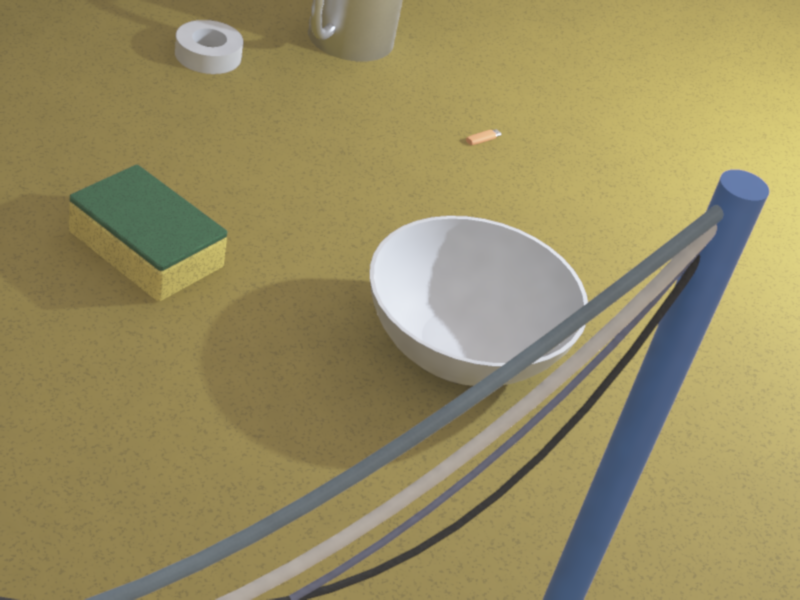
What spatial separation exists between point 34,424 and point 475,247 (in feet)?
1.177

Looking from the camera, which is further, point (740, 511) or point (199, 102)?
point (199, 102)

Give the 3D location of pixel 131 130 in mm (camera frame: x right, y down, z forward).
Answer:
(-228, -144, 1116)

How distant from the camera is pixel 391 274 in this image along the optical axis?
987 mm

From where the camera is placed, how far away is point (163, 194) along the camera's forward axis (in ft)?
3.292

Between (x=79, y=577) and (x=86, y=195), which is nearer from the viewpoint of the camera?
(x=79, y=577)

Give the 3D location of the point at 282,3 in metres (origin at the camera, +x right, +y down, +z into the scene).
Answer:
(-0.117, -0.296, 1.317)

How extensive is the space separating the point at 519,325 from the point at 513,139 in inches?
10.38

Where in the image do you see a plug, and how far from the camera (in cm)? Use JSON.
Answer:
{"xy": [482, 137], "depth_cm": 119.2}

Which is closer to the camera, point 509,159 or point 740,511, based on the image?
point 740,511

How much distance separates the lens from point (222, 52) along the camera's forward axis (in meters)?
1.196

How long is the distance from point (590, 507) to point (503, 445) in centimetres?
9.9

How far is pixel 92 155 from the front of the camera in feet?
3.549

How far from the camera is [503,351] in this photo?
98.8 centimetres

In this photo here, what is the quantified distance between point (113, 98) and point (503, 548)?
1.792 feet

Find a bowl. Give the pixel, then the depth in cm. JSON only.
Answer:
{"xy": [471, 296], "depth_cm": 102.1}

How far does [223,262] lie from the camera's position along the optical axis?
3.292ft

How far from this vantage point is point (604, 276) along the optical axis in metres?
1.083

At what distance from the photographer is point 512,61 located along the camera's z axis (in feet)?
4.307
